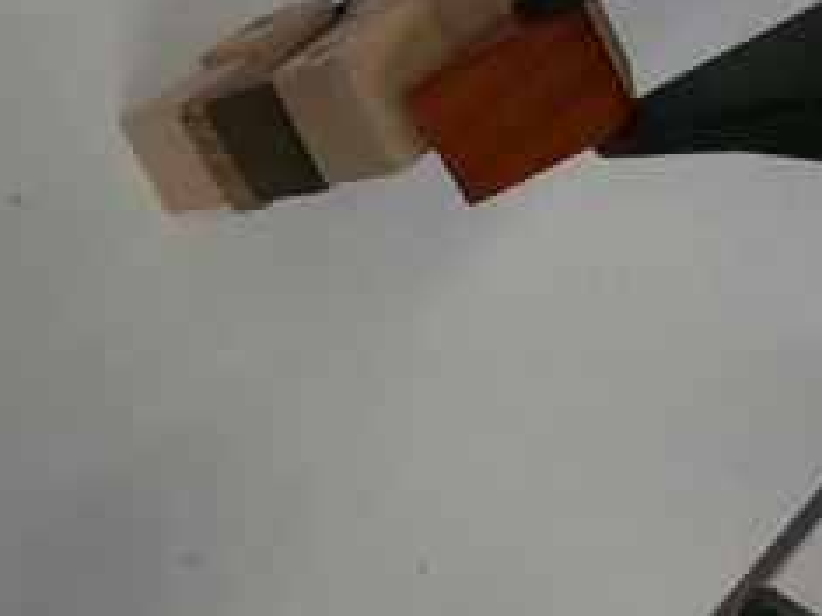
Would a ruler show the block at (536, 92) as wider than 6.9cm? Yes or no? no
What's the camera depth reading for the block at (536, 92) (cm)? Tell me briefly. About 28.8cm.
